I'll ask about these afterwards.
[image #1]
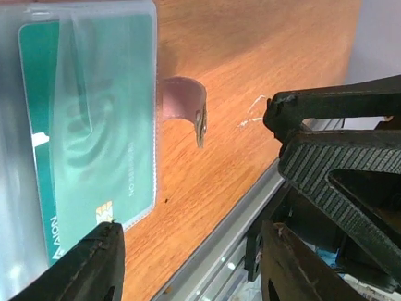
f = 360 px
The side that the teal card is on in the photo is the left.
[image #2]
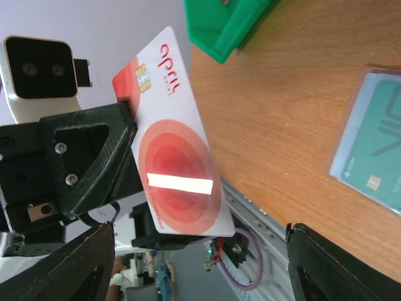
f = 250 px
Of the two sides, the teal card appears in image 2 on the right.
